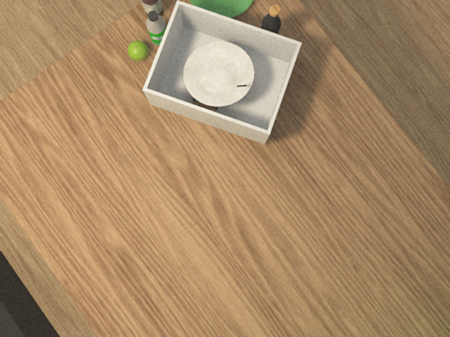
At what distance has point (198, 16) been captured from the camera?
152.7 centimetres

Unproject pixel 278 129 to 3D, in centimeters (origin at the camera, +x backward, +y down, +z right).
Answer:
(-161.5, -12.9, 17.6)

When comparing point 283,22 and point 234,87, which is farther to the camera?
point 283,22

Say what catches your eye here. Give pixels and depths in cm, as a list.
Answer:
- bottle (155, 27): 150.9 cm

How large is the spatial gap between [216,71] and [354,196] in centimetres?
60.1

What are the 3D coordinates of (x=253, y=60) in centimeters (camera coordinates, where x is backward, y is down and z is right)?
(-164.0, -36.5, 9.6)

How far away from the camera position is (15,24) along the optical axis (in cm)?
245.7

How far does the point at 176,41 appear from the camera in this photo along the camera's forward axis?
1.624m

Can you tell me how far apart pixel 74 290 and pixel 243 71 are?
0.873 m

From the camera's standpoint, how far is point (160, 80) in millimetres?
1598

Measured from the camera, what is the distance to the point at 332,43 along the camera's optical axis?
1.653m

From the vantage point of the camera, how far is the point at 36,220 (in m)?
1.573

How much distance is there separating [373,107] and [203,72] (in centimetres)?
57.8

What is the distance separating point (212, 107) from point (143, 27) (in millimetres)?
382

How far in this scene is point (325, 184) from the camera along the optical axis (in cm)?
159.4

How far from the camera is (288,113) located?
1622mm
